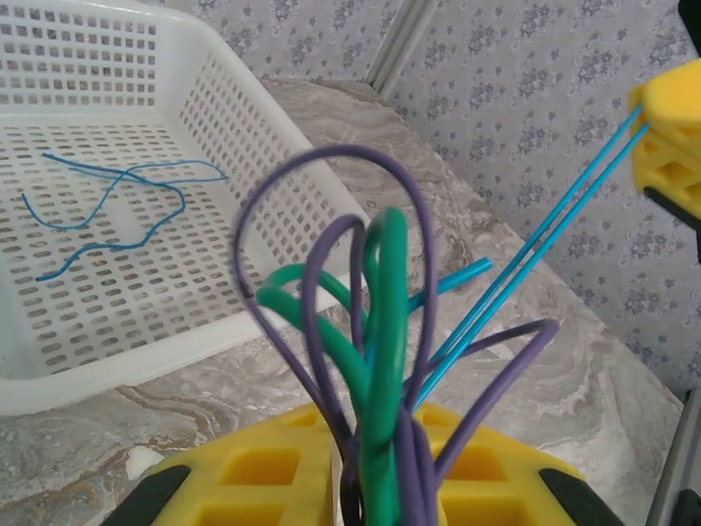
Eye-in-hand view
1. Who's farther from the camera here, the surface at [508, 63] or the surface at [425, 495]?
The surface at [508, 63]
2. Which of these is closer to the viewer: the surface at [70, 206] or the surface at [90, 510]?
The surface at [90, 510]
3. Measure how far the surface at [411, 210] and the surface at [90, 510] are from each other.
45 centimetres
